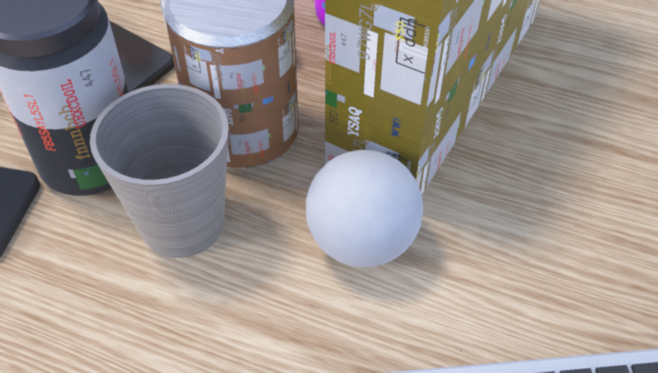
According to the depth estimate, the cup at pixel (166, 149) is 44.8 centimetres from the camera.
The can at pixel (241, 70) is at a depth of 41.9 centimetres.
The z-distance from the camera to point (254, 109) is 44.5 centimetres.
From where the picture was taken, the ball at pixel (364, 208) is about 39.4 centimetres away.
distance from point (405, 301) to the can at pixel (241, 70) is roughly 16.0 centimetres
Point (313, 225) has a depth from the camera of 41.3 centimetres.
